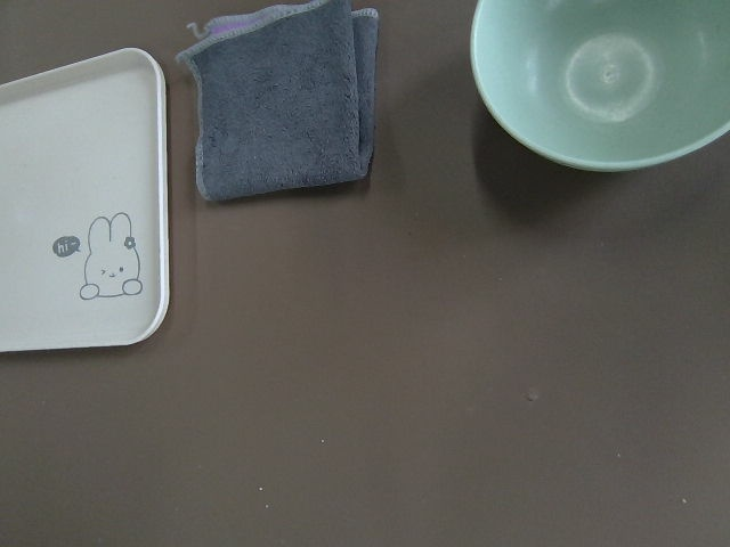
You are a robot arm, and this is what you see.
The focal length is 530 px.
Prompt: Out of the surface at (x=128, y=89) and the surface at (x=358, y=131), which one is the farther away?
Response: surface at (x=128, y=89)

Prompt: From where this photo was taken, how far away is the surface at (x=363, y=500)? Measure in cm. Roughly is fine. Just the number.
Response: 32

Prompt: closest to cam between the surface at (x=211, y=113) and the surface at (x=57, y=139)?
Response: surface at (x=211, y=113)

Prompt: how far between the surface at (x=57, y=139) and the surface at (x=134, y=237)
Measure in cm. Roughly is fine. Just the number.
Response: 12

Prompt: The surface at (x=358, y=131) from the surface at (x=128, y=89), distance? Measure in cm. Roughly is fine. Just the number.
Response: 20

Prompt: For this image, determine the depth of the surface at (x=606, y=149). Measure in cm. Roughly is fine. Just the number.
Response: 26

Prompt: Range to the surface at (x=134, y=237)? Measure in cm. Roughly is fine. Just the number.
Response: 39

